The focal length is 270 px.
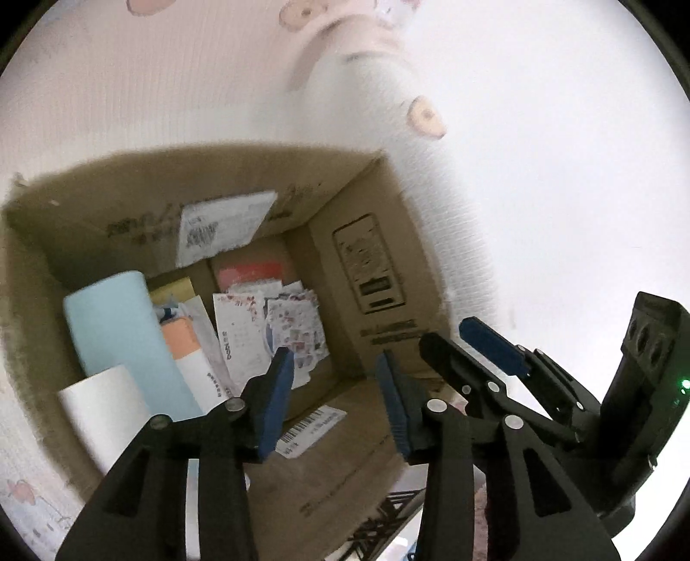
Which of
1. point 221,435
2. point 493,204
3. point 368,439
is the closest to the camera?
point 221,435

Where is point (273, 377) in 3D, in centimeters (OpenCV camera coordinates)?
(-2.6, 3.4, 9.4)

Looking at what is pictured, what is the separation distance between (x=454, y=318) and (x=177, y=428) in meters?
0.247

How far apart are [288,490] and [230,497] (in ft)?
0.493

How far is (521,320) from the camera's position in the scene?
0.269 m

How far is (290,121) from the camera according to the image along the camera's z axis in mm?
294

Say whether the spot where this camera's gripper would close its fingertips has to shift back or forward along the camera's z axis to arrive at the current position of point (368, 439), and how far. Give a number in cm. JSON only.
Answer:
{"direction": "forward", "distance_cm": 6.7}

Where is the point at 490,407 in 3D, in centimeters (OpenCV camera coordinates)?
(6.4, 5.1, 9.2)

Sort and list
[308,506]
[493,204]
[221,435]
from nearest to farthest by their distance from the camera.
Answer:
[221,435]
[308,506]
[493,204]

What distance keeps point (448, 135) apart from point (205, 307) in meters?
0.300

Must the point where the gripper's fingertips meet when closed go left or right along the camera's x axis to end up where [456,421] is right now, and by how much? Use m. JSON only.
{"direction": "right", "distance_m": 0.034}

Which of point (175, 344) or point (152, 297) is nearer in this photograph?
point (175, 344)

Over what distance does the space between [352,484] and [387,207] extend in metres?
0.235

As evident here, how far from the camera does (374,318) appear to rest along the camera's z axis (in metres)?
0.285

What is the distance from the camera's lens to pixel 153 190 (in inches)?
3.70

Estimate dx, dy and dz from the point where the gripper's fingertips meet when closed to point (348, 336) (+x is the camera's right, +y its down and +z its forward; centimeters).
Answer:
(0.9, 2.5, 19.1)

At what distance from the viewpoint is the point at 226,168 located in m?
0.117

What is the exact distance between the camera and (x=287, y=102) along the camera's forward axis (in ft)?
0.916

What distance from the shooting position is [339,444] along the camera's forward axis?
0.200m

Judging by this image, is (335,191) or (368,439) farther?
(335,191)

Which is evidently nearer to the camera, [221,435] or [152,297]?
[221,435]

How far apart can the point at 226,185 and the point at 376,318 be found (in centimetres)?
20.5

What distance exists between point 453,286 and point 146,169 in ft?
0.923

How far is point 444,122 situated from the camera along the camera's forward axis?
0.732 ft

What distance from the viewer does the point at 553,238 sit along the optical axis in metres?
0.264

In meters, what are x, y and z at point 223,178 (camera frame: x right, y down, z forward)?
(-0.063, -0.058, 0.124)

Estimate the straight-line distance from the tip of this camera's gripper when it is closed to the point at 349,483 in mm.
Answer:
109
